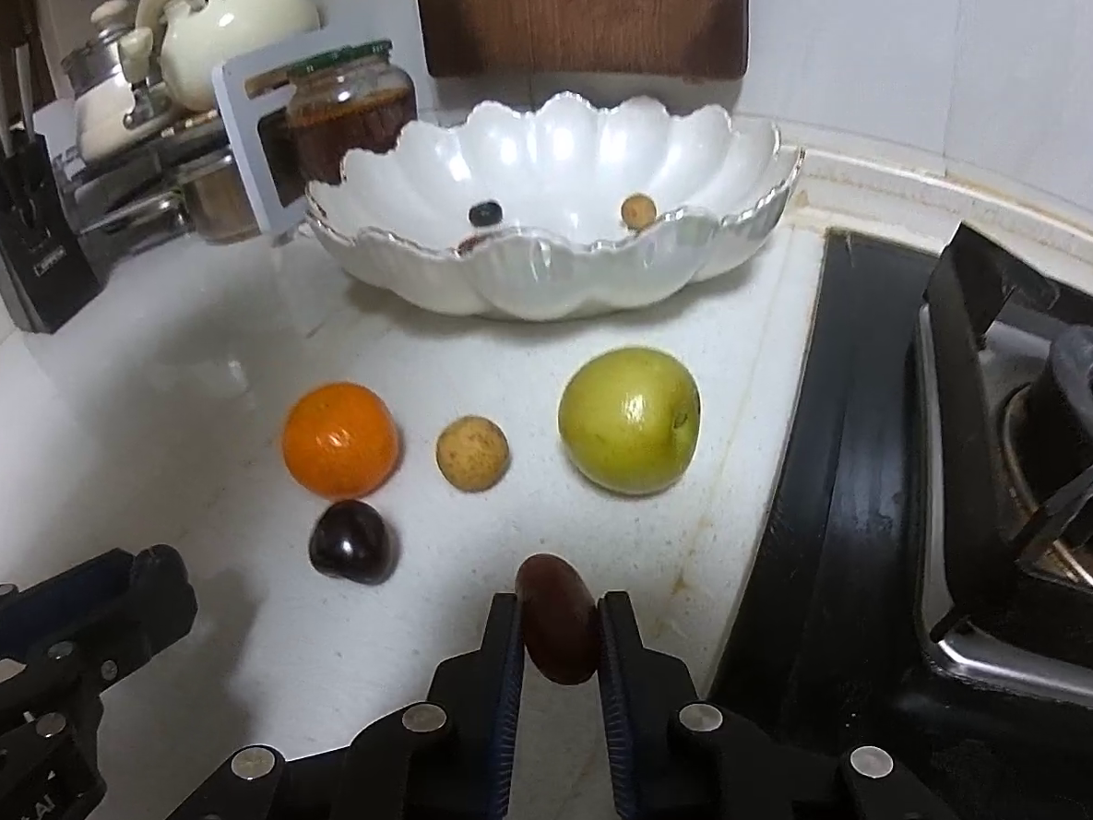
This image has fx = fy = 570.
What's the actual width across the green fruit @ column 630, row 410 (centimeters)? No need to be exact.
I'd say 5cm.
The bowl @ column 558, row 168 or the small yellow fruit @ column 470, row 447: which one is farther away from the camera?
The bowl lies farther out.
Would a 1.1cm slot accommodate the small yellow fruit @ column 470, row 447 widthwise? Write 1 for yes and 0 for no.
0
Find the distance between the green fruit @ column 630, row 410 and the camera. I need it in centimeters. No need to be exact.
17cm from the camera.
